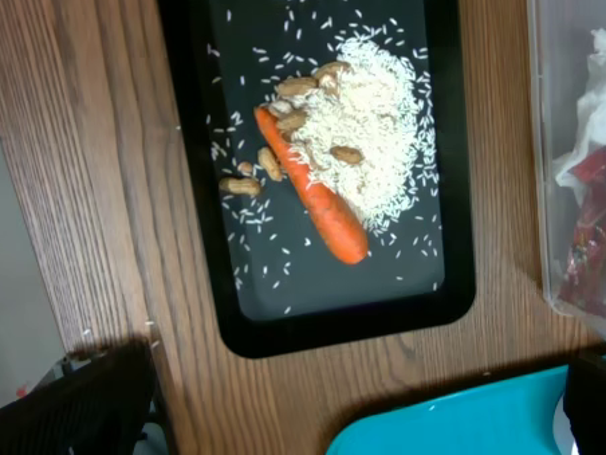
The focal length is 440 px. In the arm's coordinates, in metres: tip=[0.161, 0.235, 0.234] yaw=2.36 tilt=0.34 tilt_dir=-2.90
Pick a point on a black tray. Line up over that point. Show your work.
Black tray: at (337, 302)
Going straight down, the gripper lands at: (302, 208)
Offset right in the image ≈ 0.026 m
Offset up in the image ≈ -0.077 m
Image right, in the arm's axes = (cos(yaw), sin(yaw)) = (cos(2.36), sin(2.36)) = (-0.710, 0.704)
Image up, in the arm's axes = (-sin(yaw), cos(yaw)) = (-0.704, -0.710)
Move = offset right · image right + offset up · image up = 0.026 · (-0.710, 0.704) + (-0.077) · (-0.704, -0.710) = (0.036, 0.073) m
New position = tip + move = (0.161, 0.235) + (0.036, 0.073) = (0.197, 0.308) m
Distance to move = √(0.036² + 0.073²) = 0.081 m
Already lined up (within 0.02 m)? 0.081 ≥ 0.02, so no
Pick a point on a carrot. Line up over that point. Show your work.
Carrot: at (339, 228)
Going straight down, the gripper lands at: (302, 208)
Offset right in the image ≈ 0.025 m
Offset up in the image ≈ -0.013 m
Image right, in the arm's axes = (cos(yaw), sin(yaw)) = (cos(2.36), sin(2.36)) = (-0.710, 0.704)
Image up, in the arm's axes = (-sin(yaw), cos(yaw)) = (-0.704, -0.710)
Move = offset right · image right + offset up · image up = 0.025 · (-0.710, 0.704) + (-0.013) · (-0.704, -0.710) = (-0.009, 0.027) m
New position = tip + move = (0.161, 0.235) + (-0.009, 0.027) = (0.152, 0.262) m
Distance to move = √((-0.009)² + 0.027²) = 0.028 m
Already lined up (within 0.02 m)? 0.028 ≥ 0.02, so no
